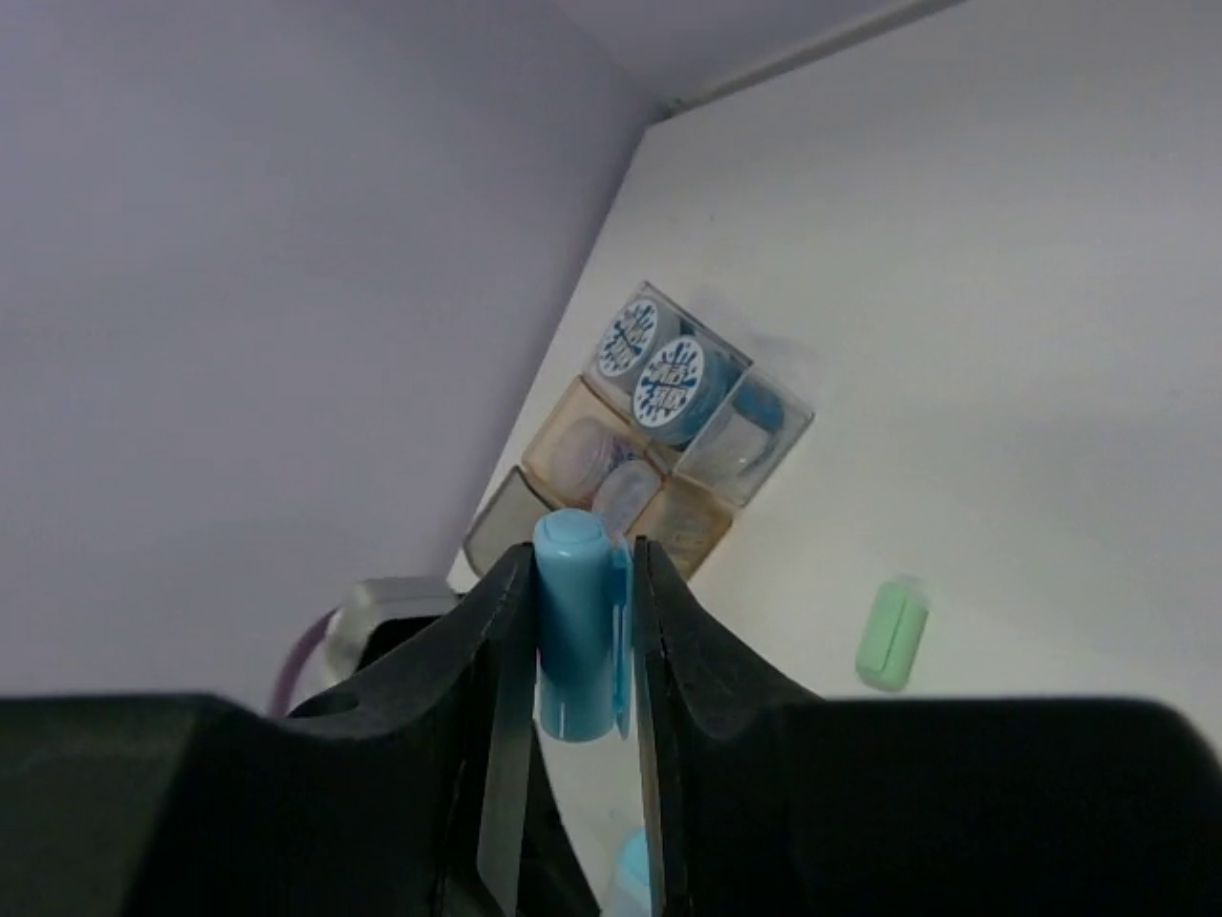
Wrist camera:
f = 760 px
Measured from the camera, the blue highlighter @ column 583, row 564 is 13.1 cm away.
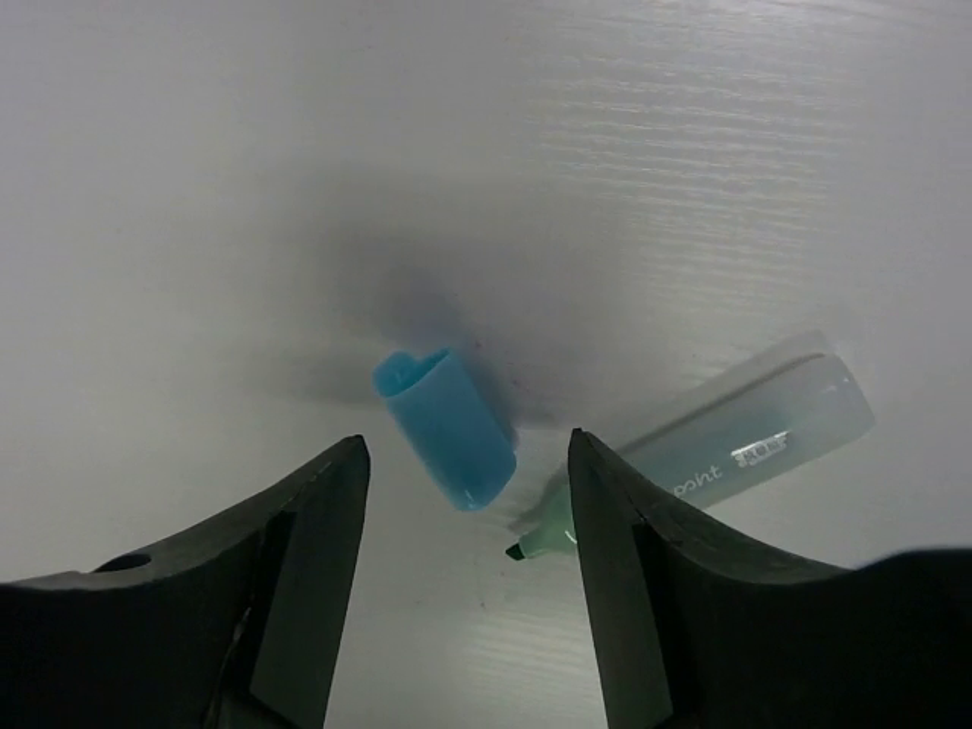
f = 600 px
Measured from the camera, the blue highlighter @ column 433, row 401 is 15.2 cm away.
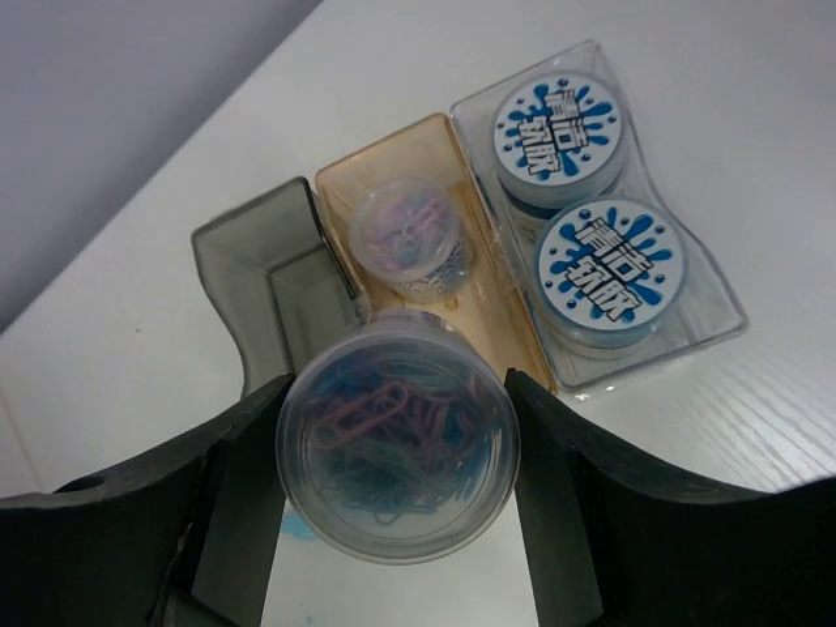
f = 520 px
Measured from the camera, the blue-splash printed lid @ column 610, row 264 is 21.5 cm away.
